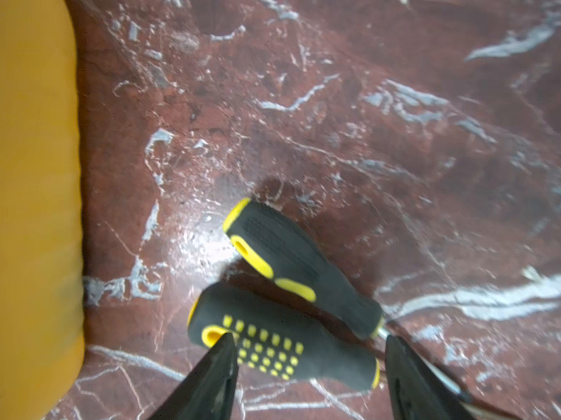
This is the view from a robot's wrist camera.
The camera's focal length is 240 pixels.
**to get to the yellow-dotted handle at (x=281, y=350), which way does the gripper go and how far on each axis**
Left 13 mm / down 12 mm / forward 8 mm.

